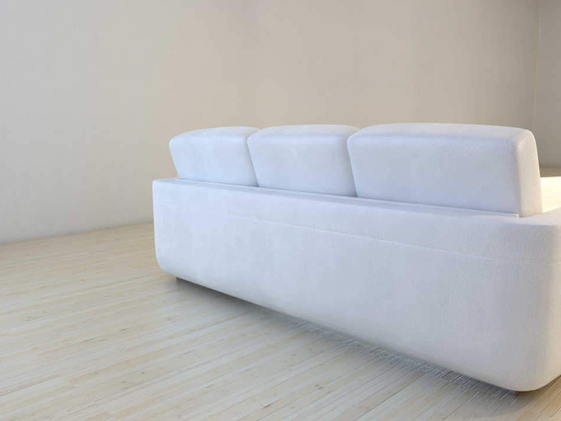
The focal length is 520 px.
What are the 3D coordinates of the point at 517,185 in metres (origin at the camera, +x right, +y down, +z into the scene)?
(0.71, -0.08, 1.57)

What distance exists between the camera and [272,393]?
5.51ft

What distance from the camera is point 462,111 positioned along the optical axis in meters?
8.98

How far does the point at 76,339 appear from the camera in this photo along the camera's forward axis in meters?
2.13

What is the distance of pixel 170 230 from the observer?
277 cm

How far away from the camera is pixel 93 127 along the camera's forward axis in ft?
14.5

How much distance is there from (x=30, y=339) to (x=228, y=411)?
3.40 ft

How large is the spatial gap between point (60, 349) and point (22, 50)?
2832mm

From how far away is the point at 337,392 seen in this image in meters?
1.68

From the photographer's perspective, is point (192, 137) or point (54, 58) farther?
point (54, 58)

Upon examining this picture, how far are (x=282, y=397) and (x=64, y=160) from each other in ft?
10.9

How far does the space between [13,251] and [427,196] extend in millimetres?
3104

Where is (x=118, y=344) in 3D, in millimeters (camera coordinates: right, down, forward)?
(-645, 534, 2080)

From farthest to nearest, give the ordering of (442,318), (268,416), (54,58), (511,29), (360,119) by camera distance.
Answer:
(511,29) → (360,119) → (54,58) → (442,318) → (268,416)

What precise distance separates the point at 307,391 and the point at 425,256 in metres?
0.58

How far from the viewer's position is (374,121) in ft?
23.7

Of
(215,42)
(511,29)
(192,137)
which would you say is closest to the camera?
(192,137)

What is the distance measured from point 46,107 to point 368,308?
333 centimetres

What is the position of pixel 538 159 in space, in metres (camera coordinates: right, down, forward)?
(5.58, -1.10, 11.26)

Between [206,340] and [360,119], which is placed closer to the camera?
[206,340]

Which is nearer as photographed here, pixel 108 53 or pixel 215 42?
pixel 108 53

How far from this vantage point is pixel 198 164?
8.88ft

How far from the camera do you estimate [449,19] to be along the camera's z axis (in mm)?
8363
